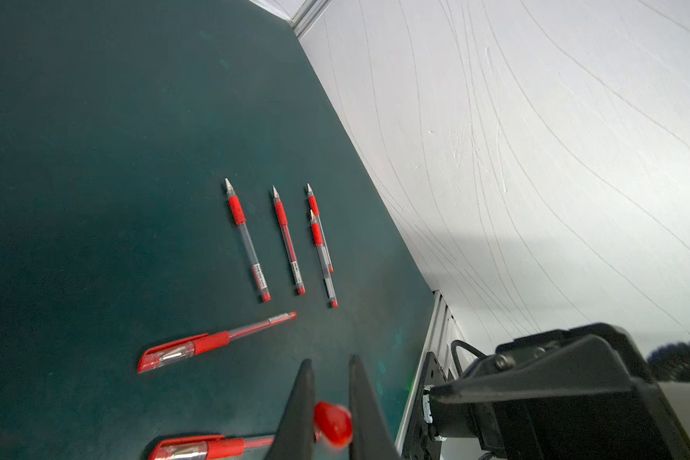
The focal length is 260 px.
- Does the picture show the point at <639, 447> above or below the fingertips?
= Below.
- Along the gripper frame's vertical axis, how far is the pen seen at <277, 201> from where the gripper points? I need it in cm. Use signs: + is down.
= 3.8
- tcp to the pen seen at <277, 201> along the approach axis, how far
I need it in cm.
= 25.7
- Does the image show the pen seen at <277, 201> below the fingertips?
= No.
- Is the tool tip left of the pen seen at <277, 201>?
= No.
